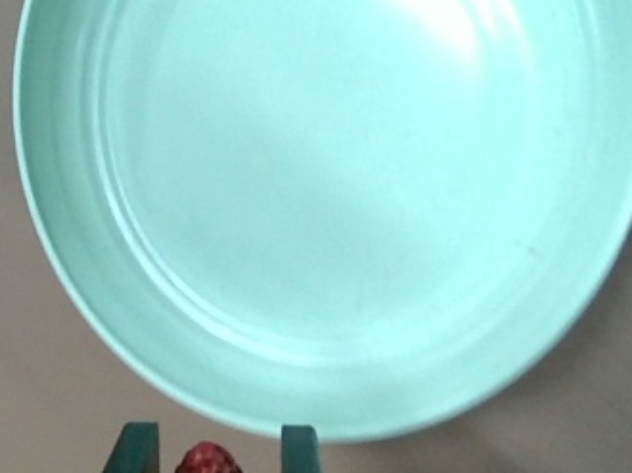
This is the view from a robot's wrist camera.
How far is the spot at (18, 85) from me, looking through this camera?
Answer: Around 24.4 centimetres.
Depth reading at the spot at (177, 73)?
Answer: 24.8 centimetres or so.
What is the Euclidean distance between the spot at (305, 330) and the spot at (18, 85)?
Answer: Just about 12.7 centimetres.
